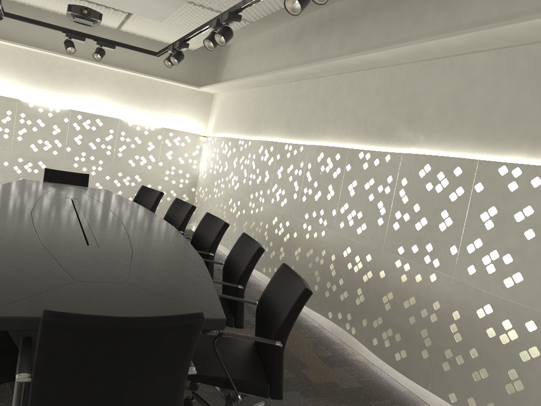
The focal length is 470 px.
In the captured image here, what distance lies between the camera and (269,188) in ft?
15.3

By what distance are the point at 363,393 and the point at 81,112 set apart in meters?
4.95

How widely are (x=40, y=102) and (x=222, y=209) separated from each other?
8.77 ft

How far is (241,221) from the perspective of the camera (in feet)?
17.1

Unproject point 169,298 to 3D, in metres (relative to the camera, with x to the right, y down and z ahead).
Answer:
(-0.36, 0.34, 1.68)

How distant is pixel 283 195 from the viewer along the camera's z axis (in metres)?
4.37

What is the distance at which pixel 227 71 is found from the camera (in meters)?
6.39

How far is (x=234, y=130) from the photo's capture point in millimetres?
5901

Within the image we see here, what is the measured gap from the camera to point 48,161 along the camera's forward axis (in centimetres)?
589

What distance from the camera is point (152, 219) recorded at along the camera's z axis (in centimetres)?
330

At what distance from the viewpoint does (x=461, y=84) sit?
2.75 m

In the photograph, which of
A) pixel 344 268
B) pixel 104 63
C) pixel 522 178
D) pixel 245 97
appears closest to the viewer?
pixel 522 178

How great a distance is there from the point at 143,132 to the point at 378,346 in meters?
4.55

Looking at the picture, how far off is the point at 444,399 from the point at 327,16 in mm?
3239

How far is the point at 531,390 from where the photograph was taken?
2095mm

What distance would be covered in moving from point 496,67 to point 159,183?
193 inches

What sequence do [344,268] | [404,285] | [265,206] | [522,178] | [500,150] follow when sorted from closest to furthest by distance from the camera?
[522,178] → [500,150] → [404,285] → [344,268] → [265,206]

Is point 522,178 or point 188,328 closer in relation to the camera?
point 188,328

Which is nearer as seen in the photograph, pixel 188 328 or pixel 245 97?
pixel 188 328

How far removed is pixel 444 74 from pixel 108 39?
3278 mm

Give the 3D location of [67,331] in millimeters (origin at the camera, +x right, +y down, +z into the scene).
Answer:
(-494, 312, 1140)

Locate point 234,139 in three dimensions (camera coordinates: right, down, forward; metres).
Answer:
(-0.44, -0.77, 5.68)

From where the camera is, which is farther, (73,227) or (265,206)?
(265,206)
